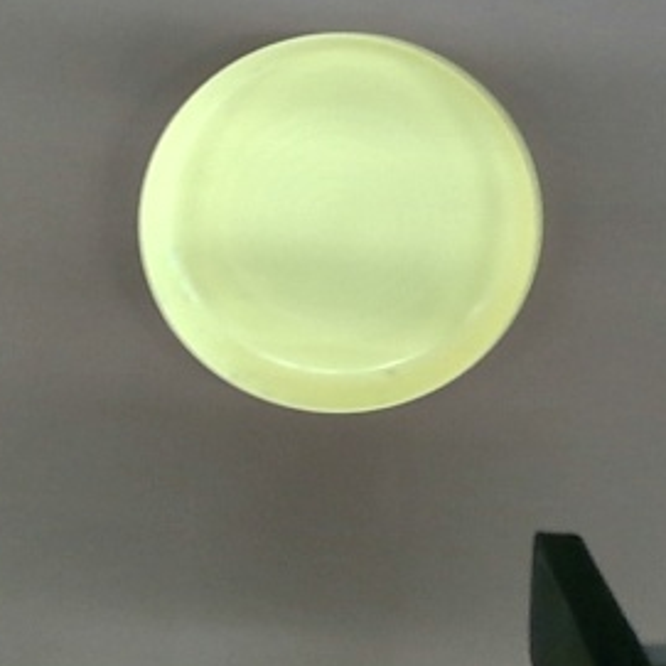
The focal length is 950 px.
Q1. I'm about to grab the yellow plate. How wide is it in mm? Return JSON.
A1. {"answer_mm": 186}

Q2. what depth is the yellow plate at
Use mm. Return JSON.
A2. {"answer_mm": 453}

